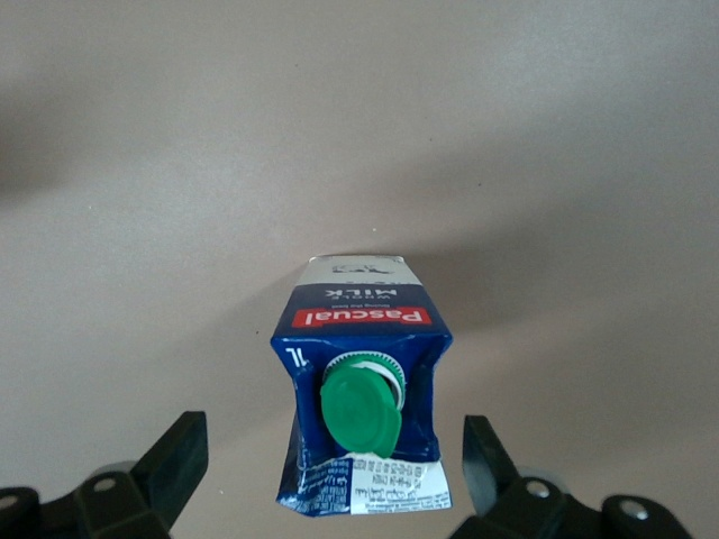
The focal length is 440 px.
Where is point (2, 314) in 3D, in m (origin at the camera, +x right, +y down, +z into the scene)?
(-0.294, 0.033, 0.352)

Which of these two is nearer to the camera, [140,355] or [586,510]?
[586,510]

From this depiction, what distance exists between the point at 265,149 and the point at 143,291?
0.152 m

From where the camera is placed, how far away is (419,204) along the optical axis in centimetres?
34.4

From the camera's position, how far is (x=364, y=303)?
203 millimetres

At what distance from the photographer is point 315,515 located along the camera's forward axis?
0.165 m

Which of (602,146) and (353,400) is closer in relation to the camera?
(353,400)

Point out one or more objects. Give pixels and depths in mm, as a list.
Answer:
- milk [360, 383]: 153 mm

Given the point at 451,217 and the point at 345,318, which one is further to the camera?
the point at 451,217

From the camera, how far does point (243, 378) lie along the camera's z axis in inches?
14.58

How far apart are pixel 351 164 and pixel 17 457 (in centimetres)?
38.4

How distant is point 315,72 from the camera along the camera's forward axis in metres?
0.322

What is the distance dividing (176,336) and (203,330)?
23 mm

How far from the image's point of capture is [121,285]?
35.0 cm

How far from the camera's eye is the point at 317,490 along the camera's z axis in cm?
16.4

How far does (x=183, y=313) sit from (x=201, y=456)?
0.758 ft

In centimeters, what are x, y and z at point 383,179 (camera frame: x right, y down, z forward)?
(1.6, -7.4, 34.0)

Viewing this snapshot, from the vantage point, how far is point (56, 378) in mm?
365
